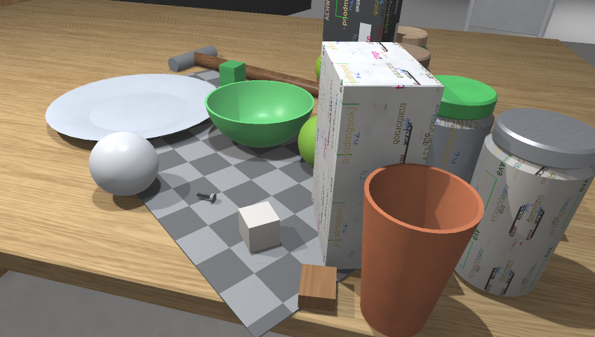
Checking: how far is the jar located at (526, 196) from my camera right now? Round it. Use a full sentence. In this image, the depth of the jar located at (526, 196) is roughly 11 inches.
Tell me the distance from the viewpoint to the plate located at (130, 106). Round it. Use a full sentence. The plate located at (130, 106) sits 23 inches from the camera.
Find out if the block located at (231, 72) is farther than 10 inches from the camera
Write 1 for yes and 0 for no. 1
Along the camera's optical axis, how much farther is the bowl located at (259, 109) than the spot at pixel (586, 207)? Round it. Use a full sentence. Relative to the camera, the bowl located at (259, 109) is deeper than the spot at pixel (586, 207) by 6 inches.
